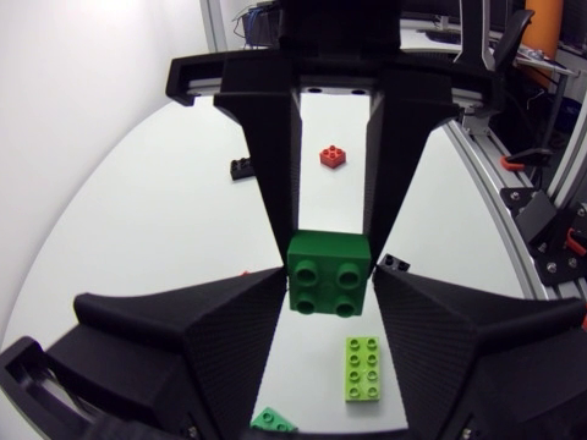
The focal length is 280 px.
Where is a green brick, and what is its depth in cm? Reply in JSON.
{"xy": [328, 271], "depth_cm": 10.4}
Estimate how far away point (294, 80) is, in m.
0.10
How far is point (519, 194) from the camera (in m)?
0.32
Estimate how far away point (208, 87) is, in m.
0.12
